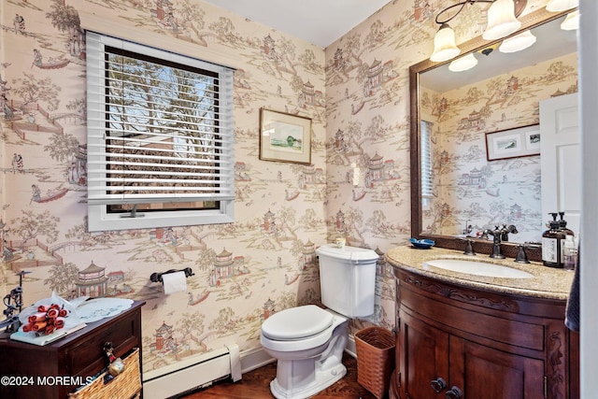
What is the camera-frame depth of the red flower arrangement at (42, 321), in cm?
107.6
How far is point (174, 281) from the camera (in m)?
1.660
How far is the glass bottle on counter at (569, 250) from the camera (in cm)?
112.7
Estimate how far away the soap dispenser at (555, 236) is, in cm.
118.3
